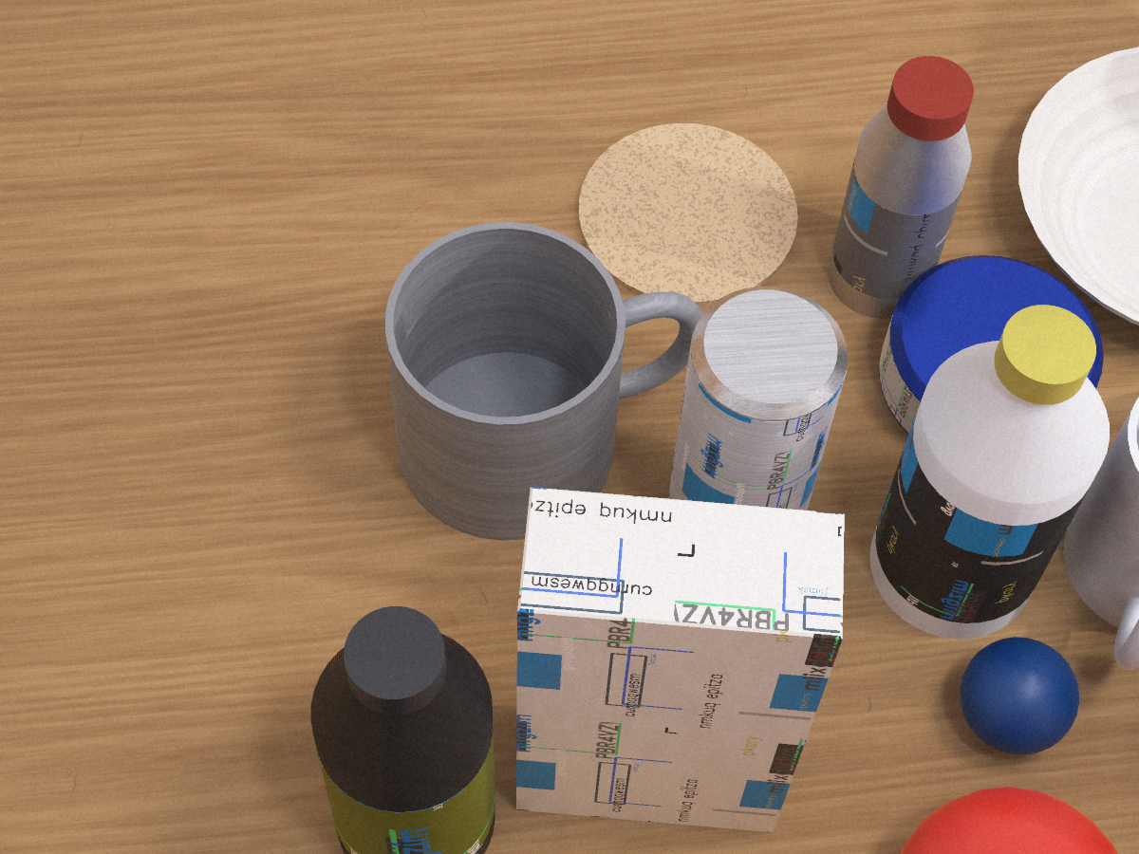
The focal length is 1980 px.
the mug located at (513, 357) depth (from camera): 32 inches
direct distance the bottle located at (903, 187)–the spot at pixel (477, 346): 7 inches
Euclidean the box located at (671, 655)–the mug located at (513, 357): 10 inches
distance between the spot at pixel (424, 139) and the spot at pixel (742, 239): 6 inches
